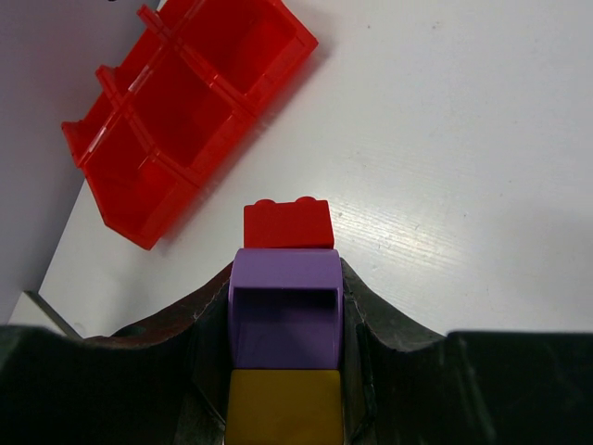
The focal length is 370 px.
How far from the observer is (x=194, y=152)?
0.545 m

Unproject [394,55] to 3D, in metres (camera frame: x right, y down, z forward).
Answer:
(0.104, -0.190, 0.415)

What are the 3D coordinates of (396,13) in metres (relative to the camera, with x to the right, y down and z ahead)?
(0.110, -0.246, 0.428)

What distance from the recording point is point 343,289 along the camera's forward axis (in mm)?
108

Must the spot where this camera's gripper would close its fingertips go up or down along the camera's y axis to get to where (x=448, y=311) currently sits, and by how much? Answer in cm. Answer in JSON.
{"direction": "down", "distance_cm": 6.3}

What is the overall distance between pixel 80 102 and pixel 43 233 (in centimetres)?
26.4

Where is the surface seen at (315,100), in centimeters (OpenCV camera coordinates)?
(1.5, -15.1, 45.8)

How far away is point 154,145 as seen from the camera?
46.9 cm

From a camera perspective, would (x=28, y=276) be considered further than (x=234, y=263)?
Yes

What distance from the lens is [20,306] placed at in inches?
27.09

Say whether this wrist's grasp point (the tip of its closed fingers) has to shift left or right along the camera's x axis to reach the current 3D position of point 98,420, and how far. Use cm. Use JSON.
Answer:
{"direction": "left", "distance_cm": 2.2}

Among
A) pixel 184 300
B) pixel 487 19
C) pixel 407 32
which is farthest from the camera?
pixel 407 32

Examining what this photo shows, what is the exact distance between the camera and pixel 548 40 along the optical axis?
13.22 inches

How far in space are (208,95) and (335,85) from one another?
222 mm

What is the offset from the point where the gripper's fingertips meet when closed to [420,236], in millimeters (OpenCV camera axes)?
(118, -3, 204)

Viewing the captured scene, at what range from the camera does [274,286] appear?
10.6cm

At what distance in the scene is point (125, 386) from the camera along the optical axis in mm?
52

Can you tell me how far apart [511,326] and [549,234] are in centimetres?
8.3

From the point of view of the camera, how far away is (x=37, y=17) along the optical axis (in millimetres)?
608

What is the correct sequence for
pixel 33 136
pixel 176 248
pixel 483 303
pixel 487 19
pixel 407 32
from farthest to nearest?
1. pixel 33 136
2. pixel 176 248
3. pixel 407 32
4. pixel 487 19
5. pixel 483 303

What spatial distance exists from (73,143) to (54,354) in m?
0.662

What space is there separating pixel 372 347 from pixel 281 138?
1.398 feet

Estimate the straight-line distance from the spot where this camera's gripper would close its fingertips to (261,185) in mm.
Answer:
329

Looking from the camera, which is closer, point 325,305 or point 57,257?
point 325,305

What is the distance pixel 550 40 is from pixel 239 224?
0.383 meters

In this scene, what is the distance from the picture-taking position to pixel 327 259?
11.3 cm

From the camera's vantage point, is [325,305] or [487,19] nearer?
[325,305]
